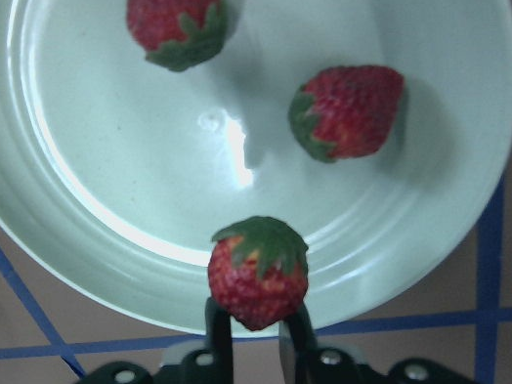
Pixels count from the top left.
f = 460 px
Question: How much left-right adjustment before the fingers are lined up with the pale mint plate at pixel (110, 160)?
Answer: Around 0.059 meters to the left.

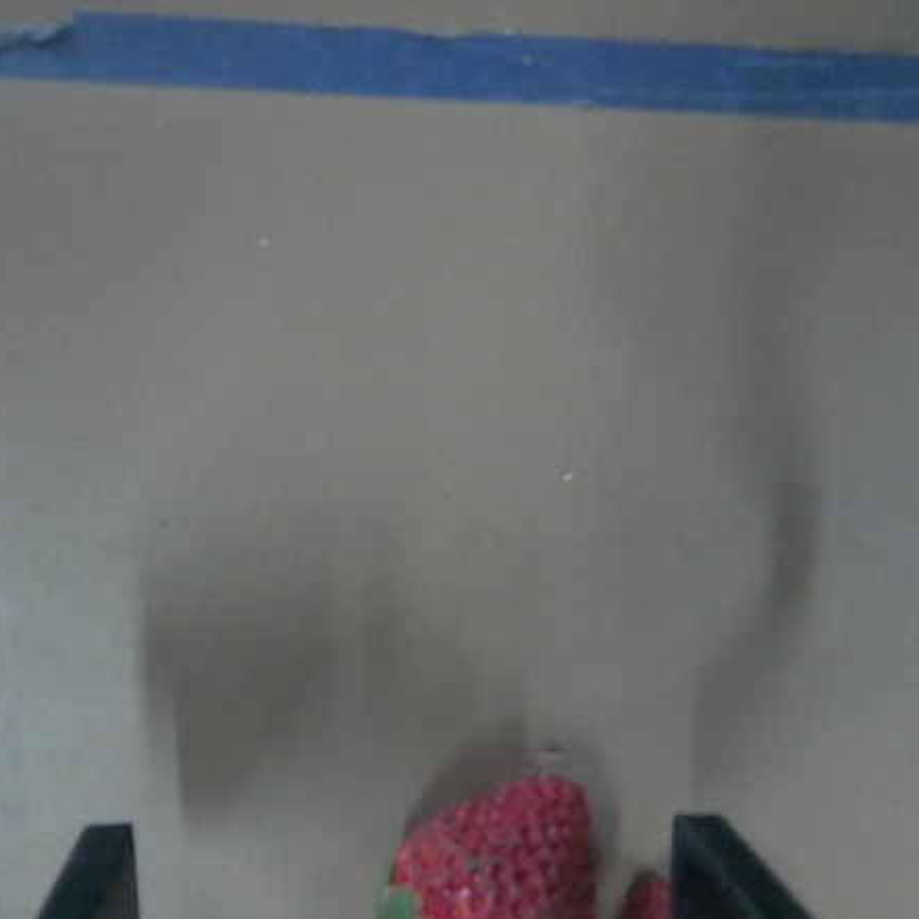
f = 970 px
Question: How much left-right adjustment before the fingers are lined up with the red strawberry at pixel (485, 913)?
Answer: Around 0.012 meters to the right.

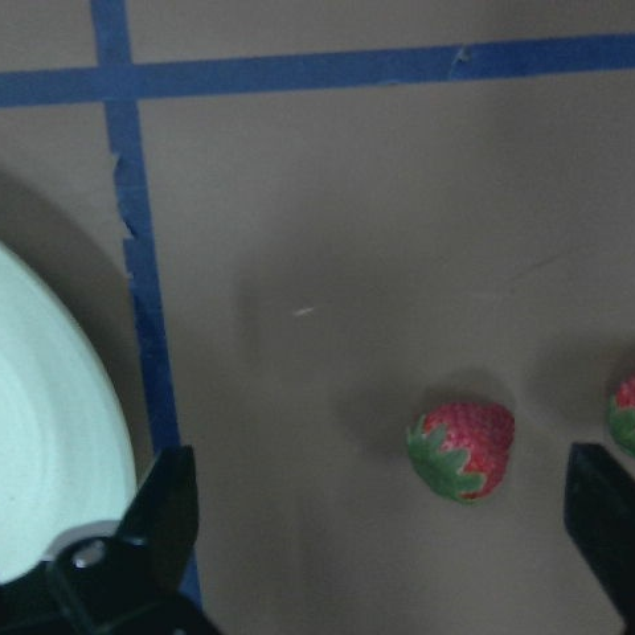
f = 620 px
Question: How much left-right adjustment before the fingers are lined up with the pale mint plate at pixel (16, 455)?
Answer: Around 0.119 meters to the left.

